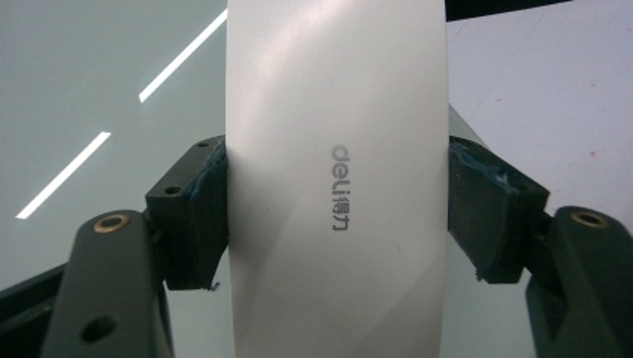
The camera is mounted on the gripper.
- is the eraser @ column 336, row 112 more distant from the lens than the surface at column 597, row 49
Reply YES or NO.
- NO
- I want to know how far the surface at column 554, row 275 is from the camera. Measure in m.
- 0.067 meters
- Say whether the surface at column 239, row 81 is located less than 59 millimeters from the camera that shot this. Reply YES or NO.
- NO
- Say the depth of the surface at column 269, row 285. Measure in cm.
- 9.9 centimeters
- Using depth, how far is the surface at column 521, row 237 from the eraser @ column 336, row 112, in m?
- 0.059 meters
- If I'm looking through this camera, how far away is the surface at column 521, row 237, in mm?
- 75 millimeters
